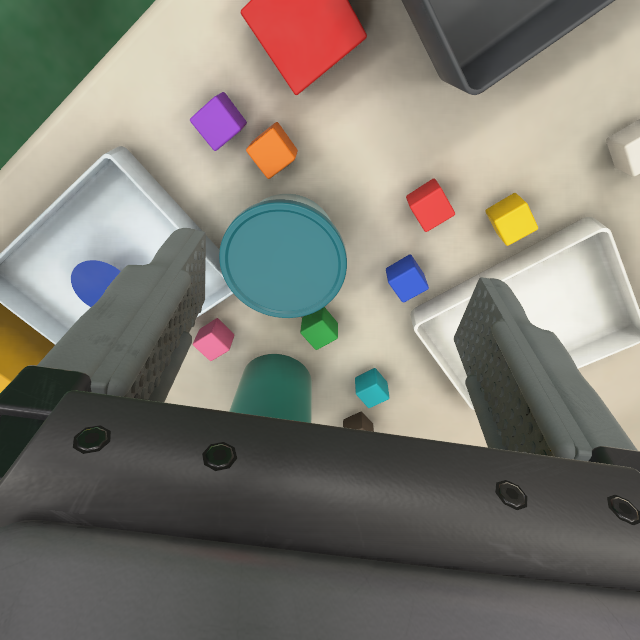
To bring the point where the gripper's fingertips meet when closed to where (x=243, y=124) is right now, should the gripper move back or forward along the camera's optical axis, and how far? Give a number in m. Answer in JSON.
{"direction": "forward", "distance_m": 0.170}

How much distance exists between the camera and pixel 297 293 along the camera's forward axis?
362 millimetres

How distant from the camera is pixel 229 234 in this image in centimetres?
33.2

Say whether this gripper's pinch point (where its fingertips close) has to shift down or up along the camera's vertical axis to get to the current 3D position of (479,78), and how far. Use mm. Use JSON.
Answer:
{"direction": "up", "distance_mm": 138}

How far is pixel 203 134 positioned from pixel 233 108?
0.102 feet

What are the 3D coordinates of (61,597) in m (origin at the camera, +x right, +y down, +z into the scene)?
(-0.026, 0.028, 0.043)

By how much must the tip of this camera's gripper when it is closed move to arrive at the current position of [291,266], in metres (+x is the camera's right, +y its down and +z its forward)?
(-0.030, -0.032, 0.195)

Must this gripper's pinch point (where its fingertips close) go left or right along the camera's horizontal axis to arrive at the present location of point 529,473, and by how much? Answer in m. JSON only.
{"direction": "right", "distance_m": 0.026}

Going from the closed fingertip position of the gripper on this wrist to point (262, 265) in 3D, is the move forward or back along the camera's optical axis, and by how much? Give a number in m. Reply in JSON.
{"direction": "forward", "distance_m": 0.195}

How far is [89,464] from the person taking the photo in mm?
56

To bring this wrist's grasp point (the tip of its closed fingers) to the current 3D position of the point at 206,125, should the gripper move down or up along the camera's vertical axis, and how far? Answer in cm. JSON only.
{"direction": "up", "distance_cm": 13.2}

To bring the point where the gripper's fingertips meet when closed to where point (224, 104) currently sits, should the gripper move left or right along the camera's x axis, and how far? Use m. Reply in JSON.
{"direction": "left", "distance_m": 0.076}

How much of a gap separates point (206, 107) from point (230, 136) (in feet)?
0.08

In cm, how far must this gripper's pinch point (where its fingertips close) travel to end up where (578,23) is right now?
21.3

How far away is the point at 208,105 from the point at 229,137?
0.082ft

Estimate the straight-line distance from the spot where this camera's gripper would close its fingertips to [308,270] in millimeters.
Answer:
199

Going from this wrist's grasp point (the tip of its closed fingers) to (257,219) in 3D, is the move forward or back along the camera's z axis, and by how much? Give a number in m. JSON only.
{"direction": "forward", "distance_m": 0.173}

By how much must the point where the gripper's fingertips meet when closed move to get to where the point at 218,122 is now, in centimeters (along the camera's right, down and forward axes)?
(-8.1, -13.4, 15.8)

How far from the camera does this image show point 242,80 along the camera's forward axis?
320mm

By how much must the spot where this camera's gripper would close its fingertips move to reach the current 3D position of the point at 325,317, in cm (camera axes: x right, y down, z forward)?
(-0.1, 0.9, 26.4)
